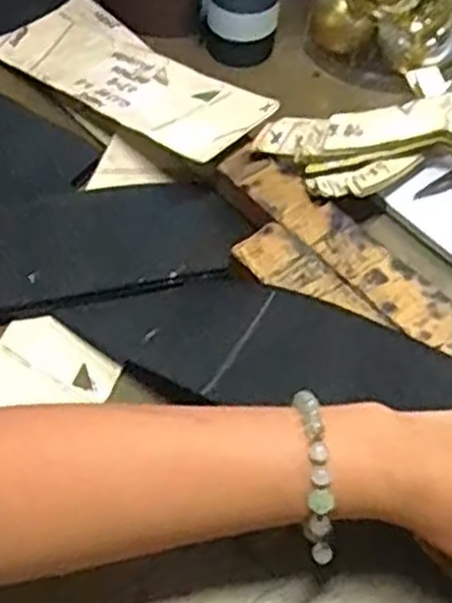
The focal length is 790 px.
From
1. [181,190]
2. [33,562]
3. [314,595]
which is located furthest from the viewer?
[181,190]

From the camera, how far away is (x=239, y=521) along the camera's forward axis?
1.157ft

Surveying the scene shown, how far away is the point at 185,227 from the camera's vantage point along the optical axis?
508 mm

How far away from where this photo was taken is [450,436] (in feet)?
1.189

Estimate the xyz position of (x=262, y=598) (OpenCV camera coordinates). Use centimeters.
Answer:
(1.5, 13.9, 40.3)

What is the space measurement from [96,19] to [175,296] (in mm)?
310

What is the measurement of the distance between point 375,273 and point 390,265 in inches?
0.42

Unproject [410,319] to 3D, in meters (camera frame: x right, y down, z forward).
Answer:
(0.099, 0.008, 0.450)

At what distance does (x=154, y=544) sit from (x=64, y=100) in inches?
14.34

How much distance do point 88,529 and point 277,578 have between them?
0.115 m

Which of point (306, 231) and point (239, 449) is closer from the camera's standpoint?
point (239, 449)

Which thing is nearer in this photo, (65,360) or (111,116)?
(65,360)

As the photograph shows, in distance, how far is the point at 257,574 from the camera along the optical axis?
40.7 cm

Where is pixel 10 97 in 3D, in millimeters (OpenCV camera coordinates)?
(-167, -158, 588)

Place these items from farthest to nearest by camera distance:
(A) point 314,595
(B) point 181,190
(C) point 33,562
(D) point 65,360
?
(B) point 181,190 > (D) point 65,360 > (A) point 314,595 > (C) point 33,562

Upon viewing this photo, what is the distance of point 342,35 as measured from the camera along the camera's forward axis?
24.73 inches

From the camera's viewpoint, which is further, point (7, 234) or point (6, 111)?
point (6, 111)

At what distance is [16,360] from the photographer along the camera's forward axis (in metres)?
0.467

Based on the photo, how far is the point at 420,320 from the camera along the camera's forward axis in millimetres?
450

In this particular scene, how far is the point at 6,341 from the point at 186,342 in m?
0.110

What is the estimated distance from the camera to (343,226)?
19.12 inches

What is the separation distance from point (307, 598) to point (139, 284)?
19.3 cm

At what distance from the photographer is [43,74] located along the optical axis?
1.975 feet
